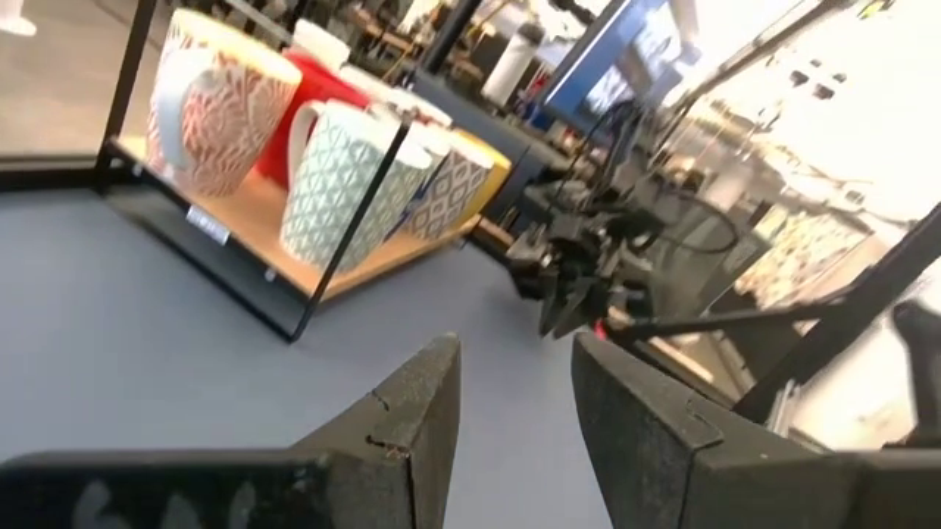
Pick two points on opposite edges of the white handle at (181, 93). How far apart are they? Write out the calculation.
True size ≈ 7.6 cm
Opposite edges: (165, 157), (194, 49)
Apparent size = √((194 - 165)² + (157 - 49)²) = 112 px
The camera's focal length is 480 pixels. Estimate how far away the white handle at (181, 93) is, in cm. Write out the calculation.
Depth = focal length · true size / apparent size = 480 · 7.6 / 112 = 32.6 cm
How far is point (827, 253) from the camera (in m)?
4.247
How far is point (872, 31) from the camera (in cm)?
372.7
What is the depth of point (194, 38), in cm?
29.3
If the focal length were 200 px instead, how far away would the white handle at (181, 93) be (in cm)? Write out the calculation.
Depth = focal length · true size / apparent size = 200 · 7.6 / 112 = 13.6 cm
